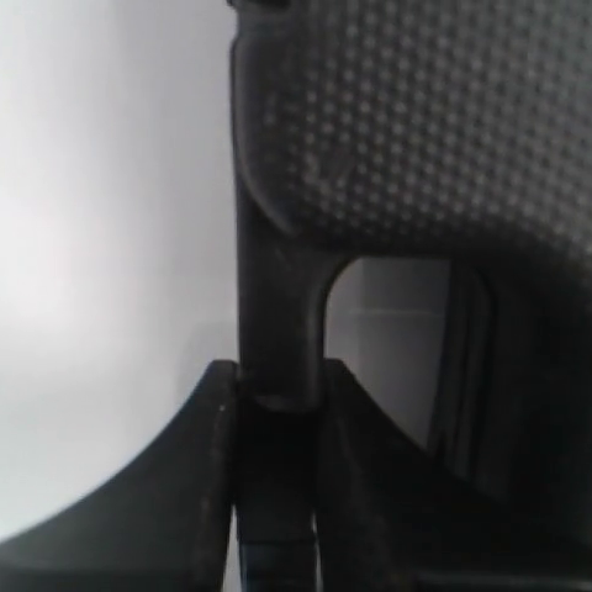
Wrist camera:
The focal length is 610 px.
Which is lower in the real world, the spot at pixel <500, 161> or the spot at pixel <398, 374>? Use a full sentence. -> Of the spot at pixel <500, 161> and the spot at pixel <398, 374>, the spot at pixel <398, 374> is lower.
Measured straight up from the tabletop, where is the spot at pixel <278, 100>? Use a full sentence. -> Relative to the tabletop, the height of the spot at pixel <278, 100> is 53 mm.
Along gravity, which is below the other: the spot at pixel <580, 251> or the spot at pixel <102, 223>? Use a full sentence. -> Of the spot at pixel <580, 251> and the spot at pixel <102, 223>, the spot at pixel <102, 223> is lower.
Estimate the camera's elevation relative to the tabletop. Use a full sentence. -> The camera is 126 mm above the tabletop.
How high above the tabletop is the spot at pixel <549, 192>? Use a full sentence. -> Relative to the tabletop, the height of the spot at pixel <549, 192> is 54 mm.
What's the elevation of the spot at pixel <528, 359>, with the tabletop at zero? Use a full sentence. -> The spot at pixel <528, 359> is 46 mm above the tabletop.
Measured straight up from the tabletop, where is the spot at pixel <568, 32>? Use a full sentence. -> Measured up from the tabletop, the spot at pixel <568, 32> is at 54 mm.
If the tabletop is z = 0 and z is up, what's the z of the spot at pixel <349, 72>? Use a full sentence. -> Measured up from the tabletop, the spot at pixel <349, 72> is at 54 mm.
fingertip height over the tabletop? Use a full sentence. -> The tool tip's height over the tabletop is 25 mm.
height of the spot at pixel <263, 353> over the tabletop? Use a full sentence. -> Relative to the tabletop, the height of the spot at pixel <263, 353> is 40 mm.
